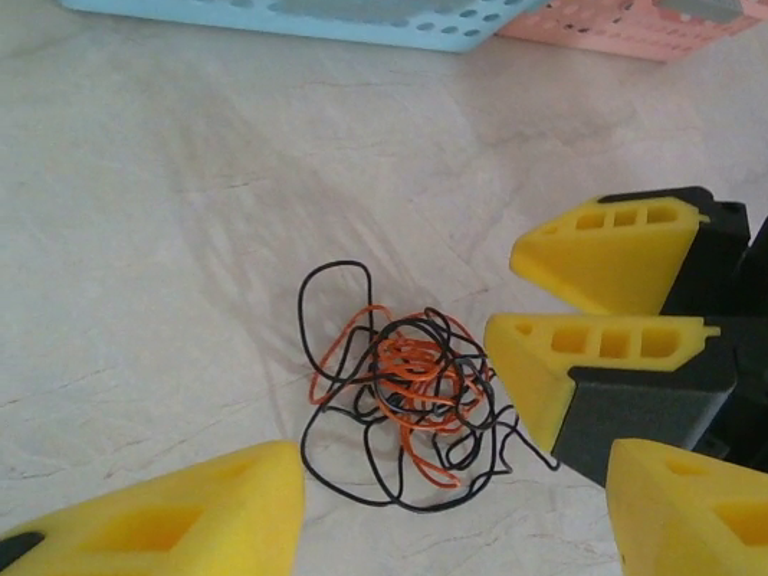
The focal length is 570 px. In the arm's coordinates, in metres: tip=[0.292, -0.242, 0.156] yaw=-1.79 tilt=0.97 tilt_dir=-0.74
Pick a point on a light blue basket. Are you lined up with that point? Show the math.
Light blue basket: pixel (456, 2)
Spot straight below the gripper: (225, 466)
Offset right in the image ≈ 0.060 m
Offset up in the image ≈ 0.192 m
Image right, in the arm's axes = (cos(yaw), sin(yaw)) = (cos(-1.79), sin(-1.79)) = (-0.217, -0.976)
Image up, in the arm's axes = (-sin(yaw), cos(yaw)) = (0.976, -0.217)
Move = offset right × image right + offset up × image up = 0.060 × (-0.217, -0.976) + 0.192 × (0.976, -0.217) = (0.174, -0.100) m
Goal = tip + move = (0.292, -0.242) + (0.174, -0.100) = (0.466, -0.342) m
Length of the move = √(0.174² + (-0.100)²) = 0.201 m
Lined up (within 0.02 m)? 0.201 ≥ 0.02, so no
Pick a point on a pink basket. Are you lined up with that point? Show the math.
Pink basket: pixel (626, 13)
Spot straight below the gripper: (225, 466)
Offset right in the image ≈ 0.180 m
Offset up in the image ≈ 0.246 m
Image right, in the arm's axes = (cos(yaw), sin(yaw)) = (cos(-1.79), sin(-1.79)) = (-0.217, -0.976)
Image up, in the arm's axes = (-sin(yaw), cos(yaw)) = (0.976, -0.217)
Move = offset right × image right + offset up × image up = 0.180 × (-0.217, -0.976) + 0.246 × (0.976, -0.217) = (0.201, -0.229) m
Goal = tip + move = (0.292, -0.242) + (0.201, -0.229) = (0.493, -0.471) m
Length of the move = √(0.201² + (-0.229)²) = 0.305 m
Lined up (within 0.02 m)? 0.305 ≥ 0.02, so no
